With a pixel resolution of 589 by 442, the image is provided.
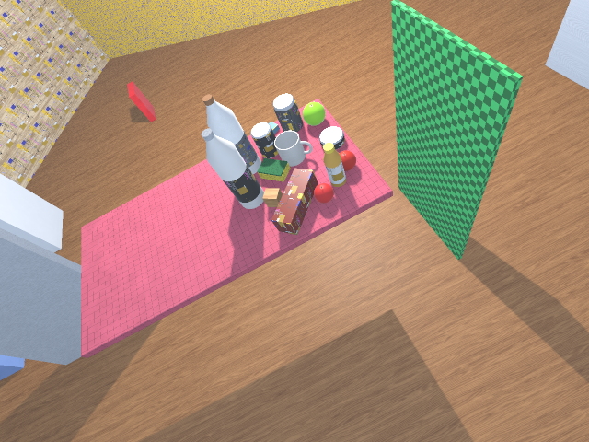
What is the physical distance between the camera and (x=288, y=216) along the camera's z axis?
0.94 metres

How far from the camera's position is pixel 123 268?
1.12 metres

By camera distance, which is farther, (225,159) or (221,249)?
(221,249)

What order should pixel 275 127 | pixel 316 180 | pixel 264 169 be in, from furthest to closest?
pixel 275 127
pixel 264 169
pixel 316 180

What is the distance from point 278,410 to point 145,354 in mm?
892

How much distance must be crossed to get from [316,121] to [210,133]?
441 millimetres

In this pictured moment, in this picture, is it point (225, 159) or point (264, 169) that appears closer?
point (225, 159)

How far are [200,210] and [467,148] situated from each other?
95.2 cm

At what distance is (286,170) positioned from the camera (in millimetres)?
1100

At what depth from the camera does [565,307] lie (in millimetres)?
1449

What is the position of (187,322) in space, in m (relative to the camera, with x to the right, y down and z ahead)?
(-0.649, 0.616, 1.962)

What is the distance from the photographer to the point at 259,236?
1.02 metres

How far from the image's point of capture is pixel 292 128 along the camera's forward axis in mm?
1178

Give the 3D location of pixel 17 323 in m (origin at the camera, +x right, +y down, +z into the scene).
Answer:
(-1.362, 0.504, 1.591)

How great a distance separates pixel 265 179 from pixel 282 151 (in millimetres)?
121

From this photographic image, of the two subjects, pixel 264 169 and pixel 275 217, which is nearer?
pixel 275 217

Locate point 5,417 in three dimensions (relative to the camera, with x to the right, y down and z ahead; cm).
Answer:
(-178.0, 121.2, 199.9)

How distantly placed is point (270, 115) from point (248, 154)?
5.722 ft

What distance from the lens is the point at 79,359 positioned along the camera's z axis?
2.05m

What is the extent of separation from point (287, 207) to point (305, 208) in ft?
0.22

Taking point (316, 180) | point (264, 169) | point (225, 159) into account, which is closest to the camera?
point (225, 159)

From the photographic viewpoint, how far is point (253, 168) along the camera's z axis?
3.751 feet

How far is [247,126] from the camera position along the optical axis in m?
2.72
